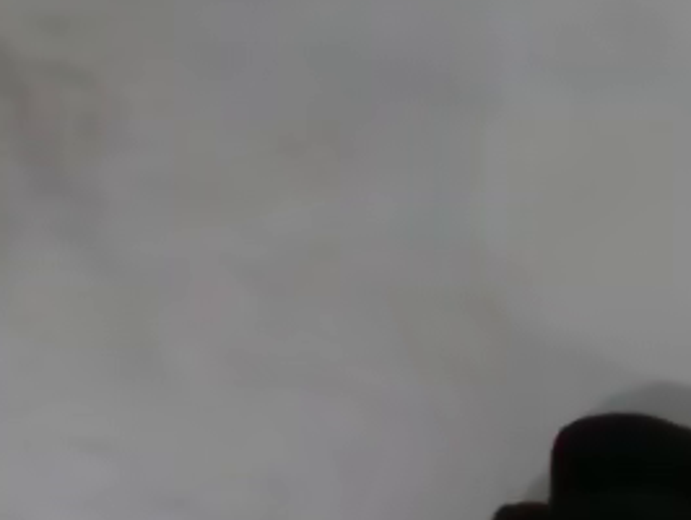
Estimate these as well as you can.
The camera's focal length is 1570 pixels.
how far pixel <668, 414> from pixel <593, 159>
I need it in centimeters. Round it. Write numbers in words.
Four centimetres.
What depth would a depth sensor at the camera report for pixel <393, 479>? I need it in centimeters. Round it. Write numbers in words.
Twenty-two centimetres.
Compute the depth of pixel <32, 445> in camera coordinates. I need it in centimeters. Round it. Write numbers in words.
Twenty-three centimetres.
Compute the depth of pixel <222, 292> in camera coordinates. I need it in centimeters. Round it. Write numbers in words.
Twenty-three centimetres.
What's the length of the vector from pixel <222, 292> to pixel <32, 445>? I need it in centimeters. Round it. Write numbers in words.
Four centimetres.
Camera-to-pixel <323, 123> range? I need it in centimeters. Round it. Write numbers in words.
Twenty-three centimetres.
